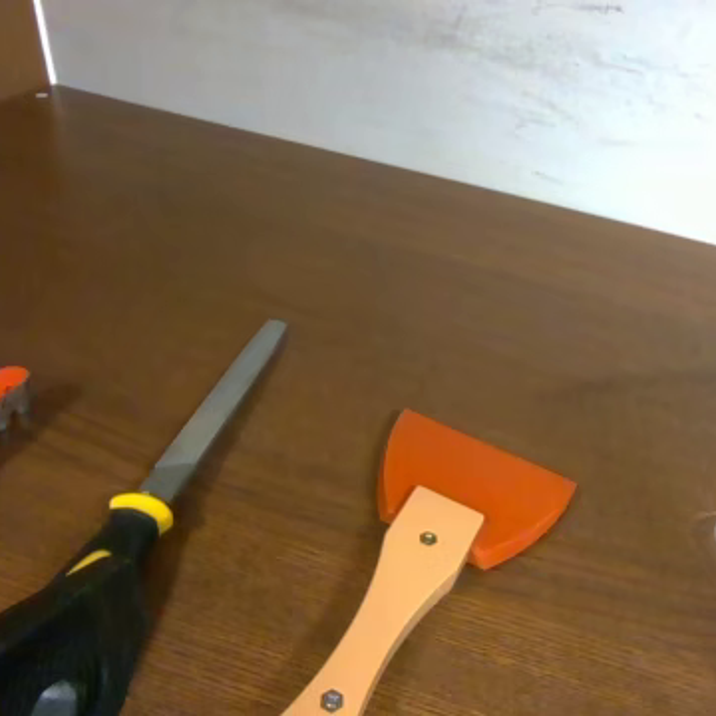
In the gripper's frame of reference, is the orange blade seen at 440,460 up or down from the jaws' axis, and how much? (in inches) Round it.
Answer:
down by 4
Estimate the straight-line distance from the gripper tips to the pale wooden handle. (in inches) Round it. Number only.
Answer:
7
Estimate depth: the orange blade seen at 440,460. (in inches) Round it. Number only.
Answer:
13
